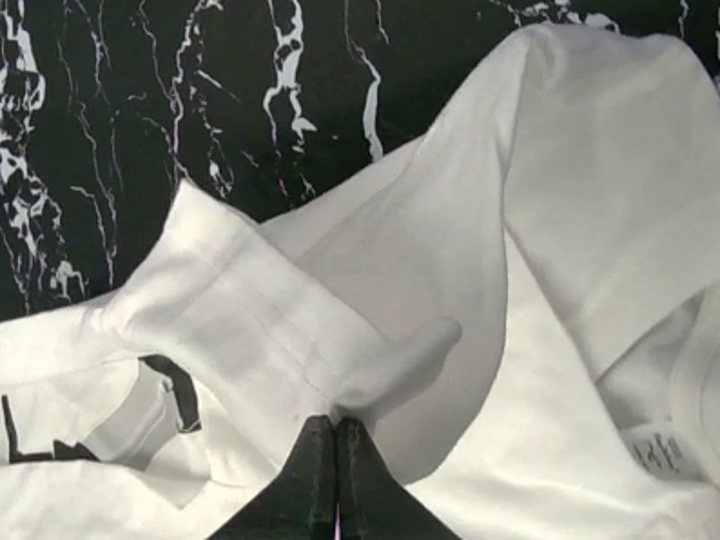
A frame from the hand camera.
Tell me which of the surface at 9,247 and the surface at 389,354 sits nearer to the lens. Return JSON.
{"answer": "surface at 389,354"}
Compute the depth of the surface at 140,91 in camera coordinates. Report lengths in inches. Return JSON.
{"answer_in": 15.2}
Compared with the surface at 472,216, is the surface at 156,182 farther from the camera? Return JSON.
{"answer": true}
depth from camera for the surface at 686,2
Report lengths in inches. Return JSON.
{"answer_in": 9.9}
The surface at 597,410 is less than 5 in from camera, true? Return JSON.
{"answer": false}
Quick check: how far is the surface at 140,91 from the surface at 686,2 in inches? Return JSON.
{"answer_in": 10.4}
